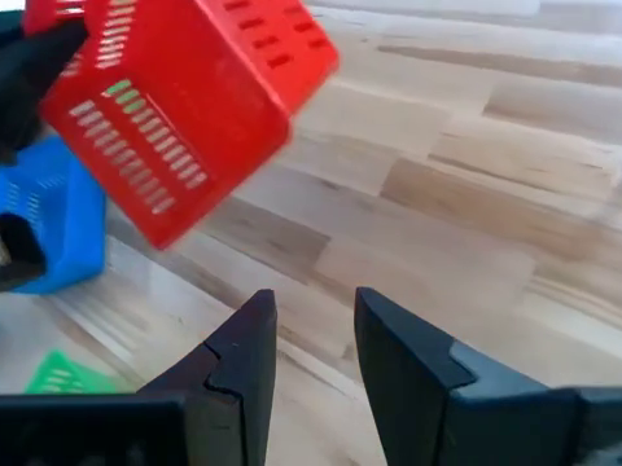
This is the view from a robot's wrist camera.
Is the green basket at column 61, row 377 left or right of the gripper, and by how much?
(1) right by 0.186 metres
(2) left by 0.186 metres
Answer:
(2)
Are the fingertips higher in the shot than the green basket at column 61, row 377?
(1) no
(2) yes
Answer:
(2)
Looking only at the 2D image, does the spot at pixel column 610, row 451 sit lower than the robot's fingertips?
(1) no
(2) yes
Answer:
(2)
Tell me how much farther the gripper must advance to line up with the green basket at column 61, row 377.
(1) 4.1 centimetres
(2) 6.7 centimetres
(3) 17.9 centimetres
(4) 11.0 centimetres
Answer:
(3)
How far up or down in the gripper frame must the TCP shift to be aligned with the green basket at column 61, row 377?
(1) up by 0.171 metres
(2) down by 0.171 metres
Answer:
(2)
